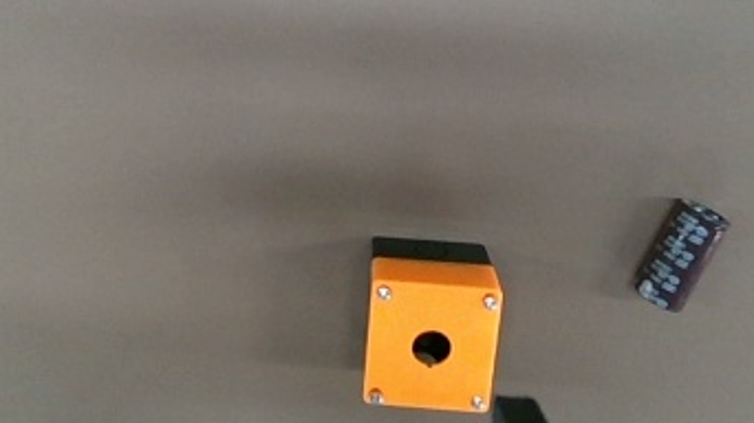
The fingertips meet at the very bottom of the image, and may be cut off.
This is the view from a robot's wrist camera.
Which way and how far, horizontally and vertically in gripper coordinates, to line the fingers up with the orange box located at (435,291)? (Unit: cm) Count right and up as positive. (+8, -8)
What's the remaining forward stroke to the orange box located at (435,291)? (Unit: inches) 12
